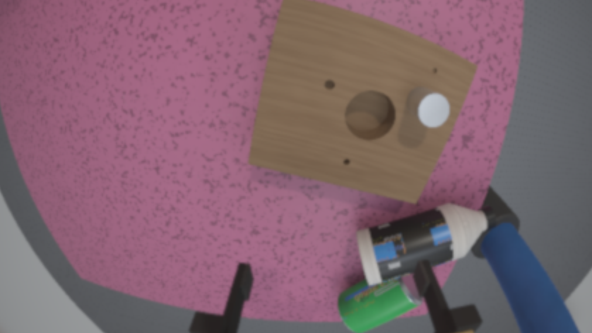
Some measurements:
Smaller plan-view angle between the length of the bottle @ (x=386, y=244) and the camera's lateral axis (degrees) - 21 degrees
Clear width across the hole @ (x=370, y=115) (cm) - 4.4cm
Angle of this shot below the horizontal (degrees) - 62 degrees
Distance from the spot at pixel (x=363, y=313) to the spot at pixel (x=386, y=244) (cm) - 12.4cm
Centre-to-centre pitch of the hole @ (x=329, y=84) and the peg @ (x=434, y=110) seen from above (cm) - 7.9cm
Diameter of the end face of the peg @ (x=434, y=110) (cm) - 2.6cm
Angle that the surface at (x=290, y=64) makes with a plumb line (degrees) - 90 degrees
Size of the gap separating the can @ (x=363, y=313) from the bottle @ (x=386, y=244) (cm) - 0.7cm
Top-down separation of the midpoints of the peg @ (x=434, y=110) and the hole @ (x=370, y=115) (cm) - 4.6cm
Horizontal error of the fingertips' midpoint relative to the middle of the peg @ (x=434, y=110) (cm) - 10.3cm
